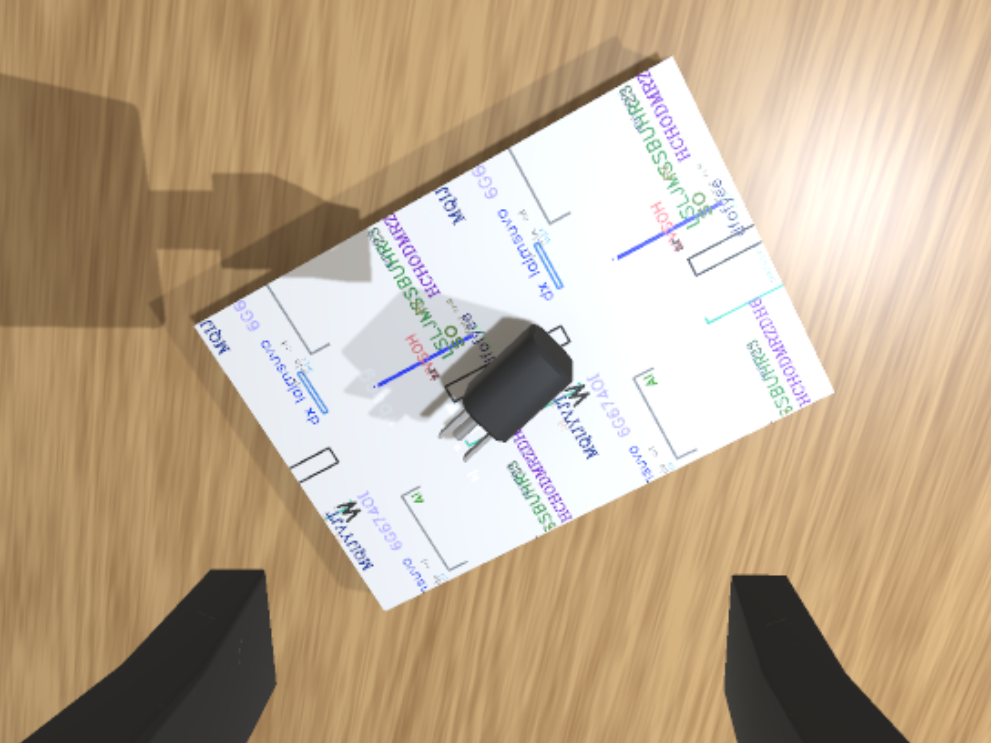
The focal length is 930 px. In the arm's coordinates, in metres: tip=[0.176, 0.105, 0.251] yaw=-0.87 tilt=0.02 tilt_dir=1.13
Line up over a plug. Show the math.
Plug: at (512, 388)
Spot straight below the gripper: (550, 299)
Offset right in the image ≈ -0.013 m
Offset up in the image ≈ -0.026 m
Image right, in the arm's axes = (cos(yaw), sin(yaw)) = (cos(-0.87), sin(-0.87)) = (0.645, -0.764)
Image up, in the arm's axes = (-sin(yaw), cos(yaw)) = (0.764, 0.645)
Move = offset right * image right + offset up * image up = -0.013 * (0.645, -0.764) + (-0.026) * (0.764, 0.645) = (-0.028, -0.007) m
Target = tip + move = (0.176, 0.105) + (-0.028, -0.007) = (0.148, 0.098) m
Length of the move = sqrt((-0.028)^2 + (-0.007)^2) = 0.029 m
Already lined up (within 0.02 m)? 0.029 >= 0.02, so no
